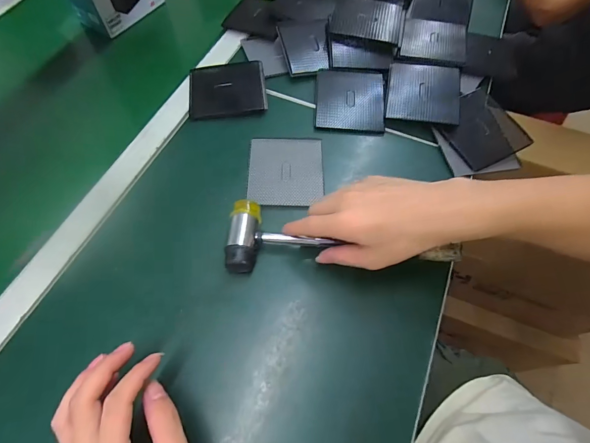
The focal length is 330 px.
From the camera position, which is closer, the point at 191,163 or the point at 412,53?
the point at 191,163

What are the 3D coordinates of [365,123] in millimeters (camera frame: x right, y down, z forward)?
(98, -139, 476)

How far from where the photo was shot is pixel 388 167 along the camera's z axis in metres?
0.46

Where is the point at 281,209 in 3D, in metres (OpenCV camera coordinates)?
(-0.018, -0.015, 0.417)

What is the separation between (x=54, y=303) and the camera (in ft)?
1.17

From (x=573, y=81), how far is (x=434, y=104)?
0.66 meters

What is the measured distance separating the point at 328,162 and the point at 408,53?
0.739 ft

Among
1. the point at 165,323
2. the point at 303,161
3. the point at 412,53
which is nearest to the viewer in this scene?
the point at 165,323

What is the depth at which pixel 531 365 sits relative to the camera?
0.93 meters

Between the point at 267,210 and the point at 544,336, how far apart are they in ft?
2.88

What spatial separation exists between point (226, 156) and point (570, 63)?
904mm

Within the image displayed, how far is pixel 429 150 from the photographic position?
46.3 centimetres

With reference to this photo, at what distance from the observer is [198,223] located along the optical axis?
40.9 centimetres

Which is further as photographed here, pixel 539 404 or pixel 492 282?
pixel 492 282

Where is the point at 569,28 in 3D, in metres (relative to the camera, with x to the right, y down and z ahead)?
(0.629, -0.443, 0.794)

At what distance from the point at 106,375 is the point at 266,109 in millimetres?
380

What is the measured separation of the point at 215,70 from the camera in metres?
0.52

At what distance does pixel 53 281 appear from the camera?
360mm

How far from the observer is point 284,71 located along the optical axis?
51.1 centimetres

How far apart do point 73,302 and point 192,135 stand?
25.8cm

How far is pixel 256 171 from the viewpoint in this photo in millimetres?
439

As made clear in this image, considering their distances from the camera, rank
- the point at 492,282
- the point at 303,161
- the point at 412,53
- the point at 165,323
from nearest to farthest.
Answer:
the point at 165,323 < the point at 303,161 < the point at 412,53 < the point at 492,282

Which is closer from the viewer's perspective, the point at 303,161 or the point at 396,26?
the point at 303,161
